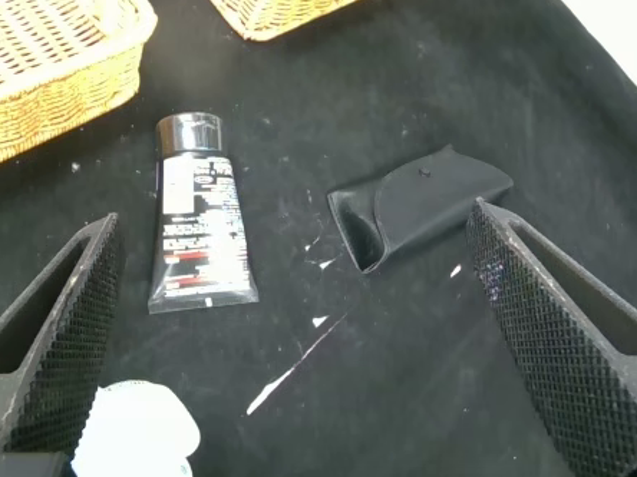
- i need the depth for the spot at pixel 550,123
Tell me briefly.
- The spot at pixel 550,123 sits 57.1 centimetres from the camera.
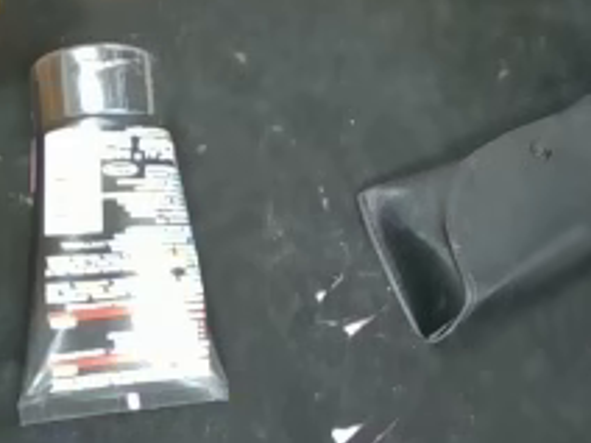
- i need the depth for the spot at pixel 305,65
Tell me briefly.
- The spot at pixel 305,65 sits 41.3 centimetres from the camera.
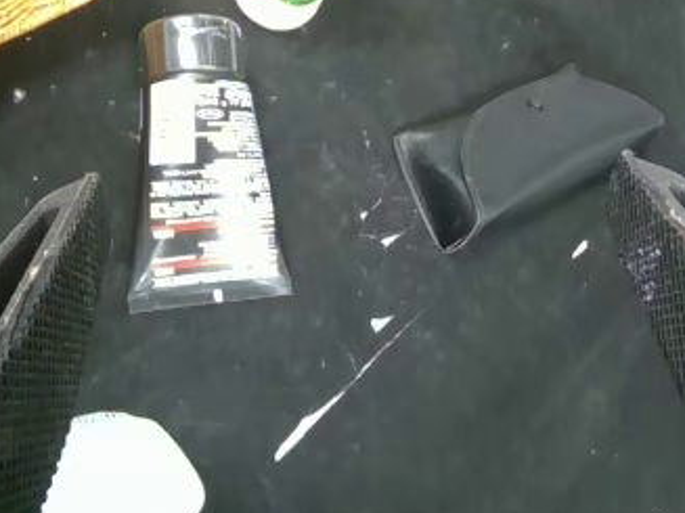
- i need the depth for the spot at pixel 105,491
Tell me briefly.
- The spot at pixel 105,491 sits 19.7 centimetres from the camera.
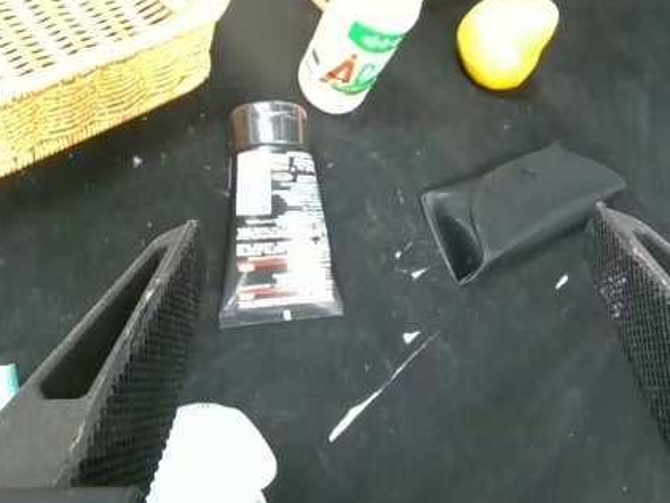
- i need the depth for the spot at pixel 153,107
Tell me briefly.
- The spot at pixel 153,107 sits 32.7 centimetres from the camera.
